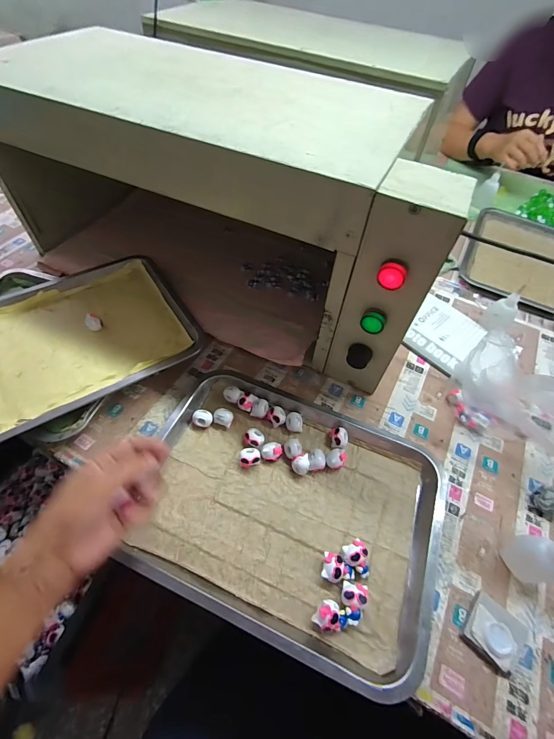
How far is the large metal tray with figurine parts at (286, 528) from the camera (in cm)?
40.8
